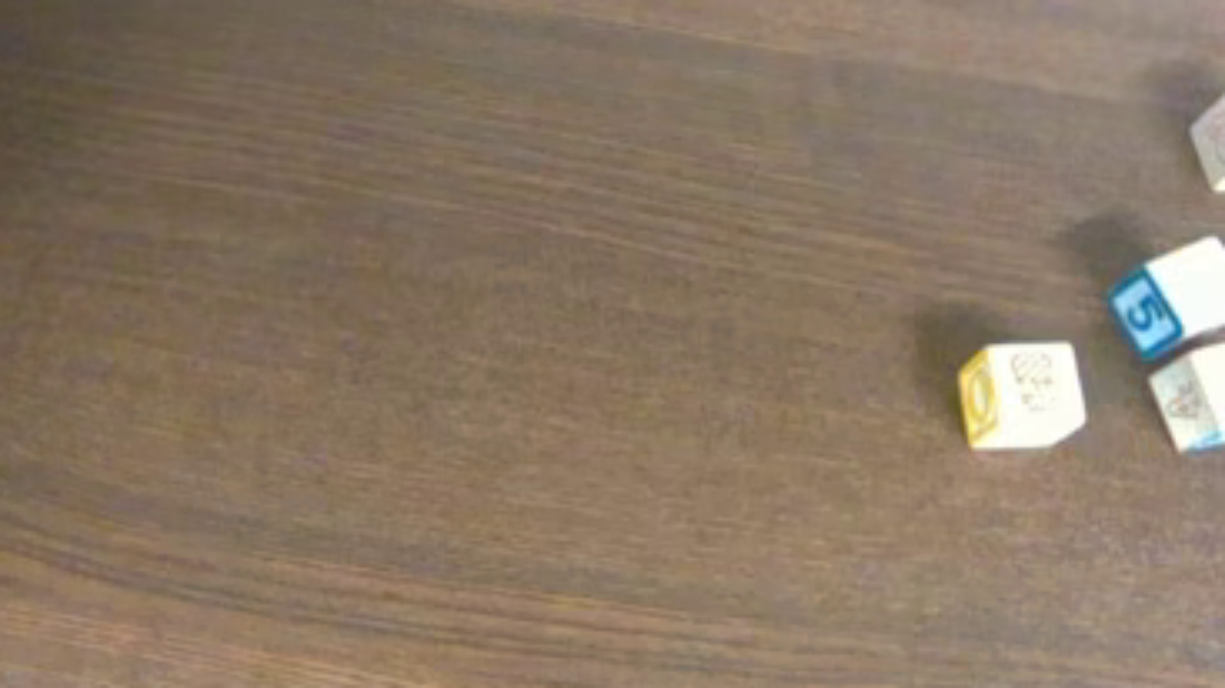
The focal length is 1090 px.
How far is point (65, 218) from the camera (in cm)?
43.1
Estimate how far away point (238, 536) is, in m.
0.392
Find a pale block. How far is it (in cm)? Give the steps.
Location: (1019, 392)
Endpoints: (1023, 342), (1023, 449)
Span in pixels = 449 - 342 = 107 px
True span ≈ 3.8 cm
Depth = focal length * true span / span in pixels = 1090 * 3.8 / 107 = 38.7 cm
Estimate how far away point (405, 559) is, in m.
0.390
